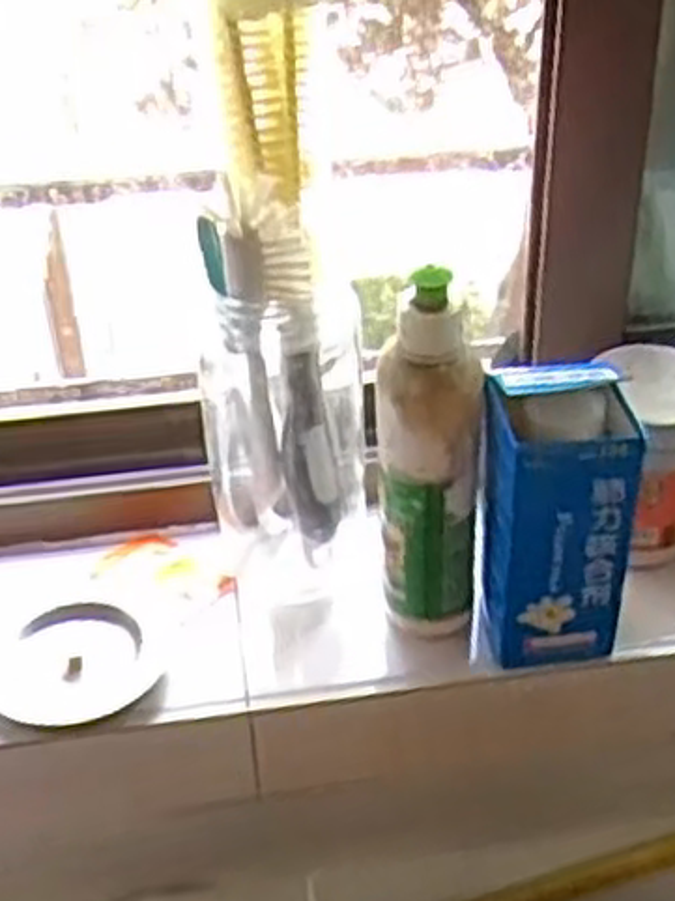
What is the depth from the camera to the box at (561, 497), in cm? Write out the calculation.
Edges: (567, 364), (555, 663)
Actual size across the line of sight ≈ 13.1 cm
Size in the image = √((567 - 555)² + (663 - 364)²) = 299 px
Focal length ≈ 1260 px
Distance from the camera = focal length · actual size / size in the image = 1260 · 13.1 / 299 = 55.2 cm
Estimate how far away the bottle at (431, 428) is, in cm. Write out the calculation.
Edges: (431, 263), (428, 635)
Actual size across the line of sight ≈ 16.3 cm
Size in the image = √((431 - 428)² + (635 - 263)²) = 372 px
Distance from the camera = focal length · actual size / size in the image = 1260 · 16.3 / 372 = 55.2 cm
